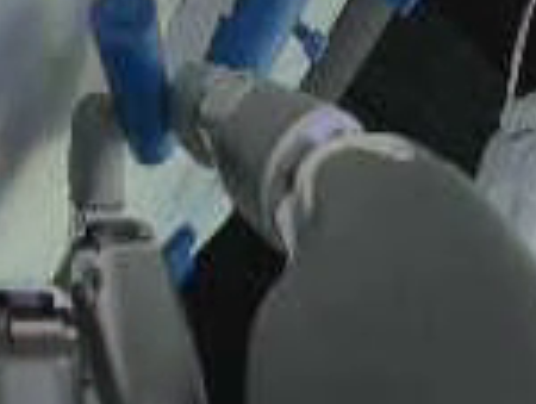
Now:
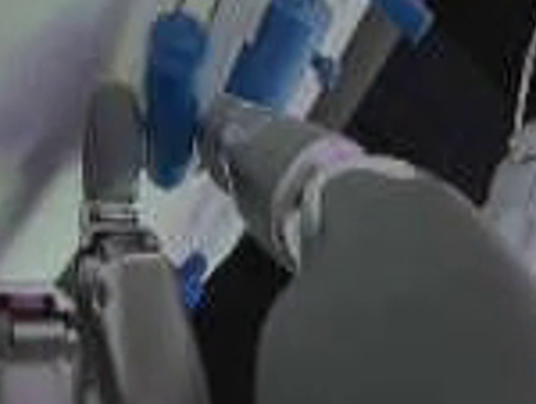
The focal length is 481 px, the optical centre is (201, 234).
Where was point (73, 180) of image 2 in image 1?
[55, 157]
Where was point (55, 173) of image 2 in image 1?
[34, 145]
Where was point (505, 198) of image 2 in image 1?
[496, 172]
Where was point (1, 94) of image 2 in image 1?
out of view
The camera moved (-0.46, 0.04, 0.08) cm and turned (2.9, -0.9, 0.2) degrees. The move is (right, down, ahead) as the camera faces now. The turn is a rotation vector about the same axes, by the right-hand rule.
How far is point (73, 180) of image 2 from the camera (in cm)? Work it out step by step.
Match in image 1: (55, 157)
Lens distortion: too large to triangulate
Estimated depth ≈ 14.4 cm
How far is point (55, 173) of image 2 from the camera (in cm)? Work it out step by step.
Match in image 1: (34, 145)
Lens distortion: too large to triangulate
Estimated depth ≈ 13.4 cm
